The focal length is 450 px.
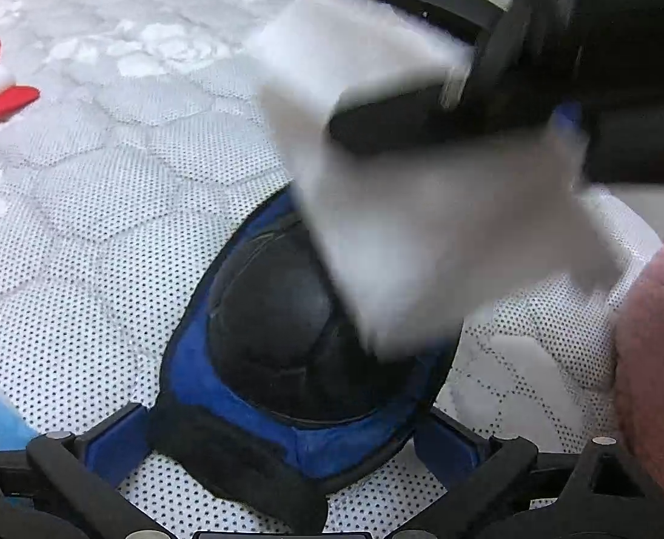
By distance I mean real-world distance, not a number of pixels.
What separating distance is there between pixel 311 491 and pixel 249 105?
0.771 ft

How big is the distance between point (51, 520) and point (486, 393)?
158 mm

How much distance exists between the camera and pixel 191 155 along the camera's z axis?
0.753 ft

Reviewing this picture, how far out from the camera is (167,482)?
12.0 centimetres

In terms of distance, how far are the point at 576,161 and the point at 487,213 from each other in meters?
0.025

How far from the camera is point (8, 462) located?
7.0cm

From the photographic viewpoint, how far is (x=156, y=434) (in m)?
0.121

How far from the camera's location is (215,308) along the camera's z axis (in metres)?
0.134

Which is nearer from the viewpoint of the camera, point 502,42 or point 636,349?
point 502,42

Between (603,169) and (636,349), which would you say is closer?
(603,169)

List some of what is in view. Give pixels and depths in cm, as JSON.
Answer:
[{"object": "white quilted mattress", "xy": [86, 216], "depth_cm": 18.6}, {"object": "container", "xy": [280, 337], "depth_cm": 12.9}, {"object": "white wipe", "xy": [401, 216], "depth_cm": 10.5}]

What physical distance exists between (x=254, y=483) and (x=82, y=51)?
35.0cm

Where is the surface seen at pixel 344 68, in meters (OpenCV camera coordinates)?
(0.004, -0.052, 0.110)

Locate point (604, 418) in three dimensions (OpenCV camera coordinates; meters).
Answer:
(0.130, 0.066, 0.178)

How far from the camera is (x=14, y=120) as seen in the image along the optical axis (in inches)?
8.76

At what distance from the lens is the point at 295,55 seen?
118 millimetres

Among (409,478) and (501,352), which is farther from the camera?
(501,352)

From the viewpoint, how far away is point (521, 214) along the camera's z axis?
9.6 cm
